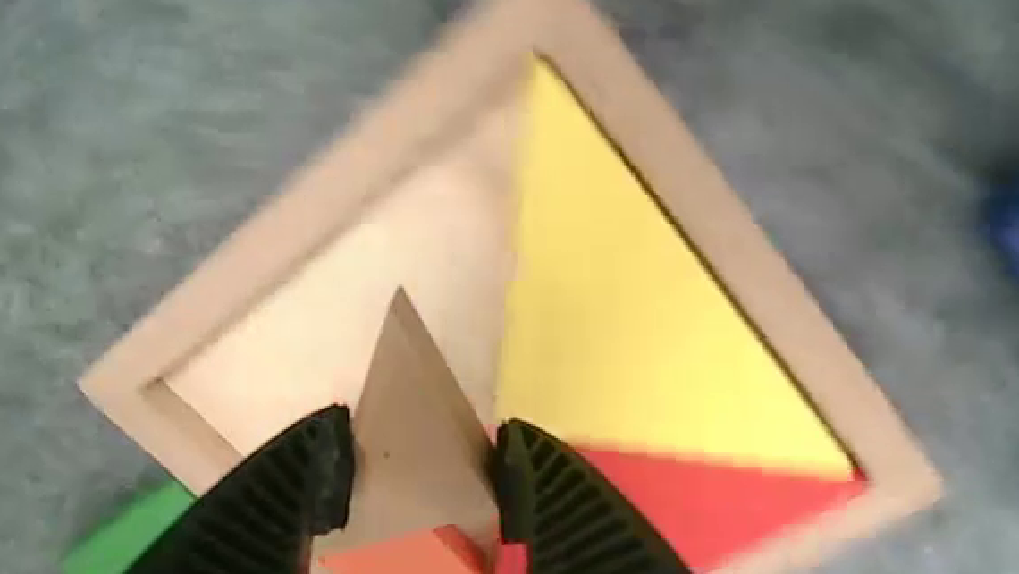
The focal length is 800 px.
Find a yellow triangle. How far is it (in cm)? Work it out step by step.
Location: (631, 353)
Edge pixels: (498, 416), (702, 261)
Size in the image = sqrt((702 - 498)^2 + (416 - 261)^2) = 256 px
Physical size: about 4.8 cm
Distance = focal length * physical size / size in the image = 800 * 4.8 / 256 = 15.0 cm
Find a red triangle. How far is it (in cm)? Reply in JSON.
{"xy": [710, 510], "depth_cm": 15.9}
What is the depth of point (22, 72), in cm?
13.9
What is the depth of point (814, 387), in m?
0.15
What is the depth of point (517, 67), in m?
0.13
